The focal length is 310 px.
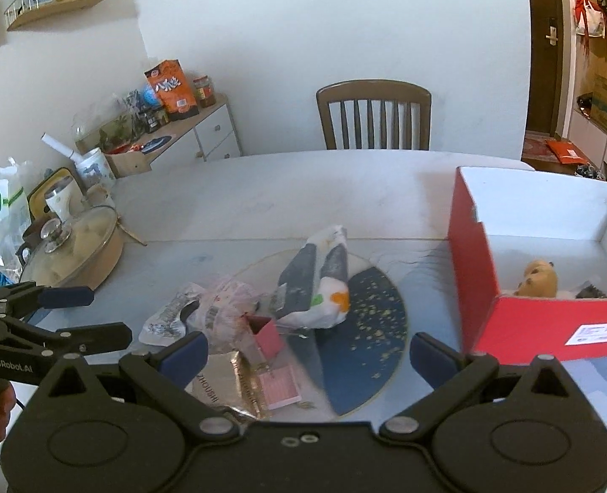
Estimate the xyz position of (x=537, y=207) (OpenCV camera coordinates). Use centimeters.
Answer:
(29.8, -5.4, 32.0)

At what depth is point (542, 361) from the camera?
69mm

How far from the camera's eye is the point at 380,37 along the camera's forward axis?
921 millimetres

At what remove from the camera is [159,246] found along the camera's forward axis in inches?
19.87

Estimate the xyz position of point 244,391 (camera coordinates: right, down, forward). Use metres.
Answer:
(-0.057, 0.138, 0.276)

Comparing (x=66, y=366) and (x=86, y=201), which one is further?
(x=86, y=201)

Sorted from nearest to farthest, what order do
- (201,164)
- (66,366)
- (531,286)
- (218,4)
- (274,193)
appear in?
(66,366) → (531,286) → (274,193) → (201,164) → (218,4)

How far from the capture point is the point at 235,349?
31.2cm

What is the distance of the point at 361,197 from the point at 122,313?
1.354ft

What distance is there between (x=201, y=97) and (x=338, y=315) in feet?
3.491

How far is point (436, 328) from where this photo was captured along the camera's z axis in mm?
305

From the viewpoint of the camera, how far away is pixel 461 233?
32.9 cm

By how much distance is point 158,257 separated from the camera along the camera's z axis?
0.481m

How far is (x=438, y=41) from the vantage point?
0.860 m

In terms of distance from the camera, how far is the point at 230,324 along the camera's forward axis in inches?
12.79

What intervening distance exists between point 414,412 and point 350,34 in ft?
3.945

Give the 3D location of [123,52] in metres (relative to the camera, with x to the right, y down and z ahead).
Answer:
(-0.702, -0.767, 0.905)

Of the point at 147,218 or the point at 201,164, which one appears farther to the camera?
the point at 201,164

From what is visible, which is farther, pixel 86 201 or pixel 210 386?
pixel 86 201

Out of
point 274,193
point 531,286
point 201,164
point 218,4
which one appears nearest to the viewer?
point 531,286

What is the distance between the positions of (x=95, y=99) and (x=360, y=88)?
0.979 m

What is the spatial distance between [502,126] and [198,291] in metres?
1.211
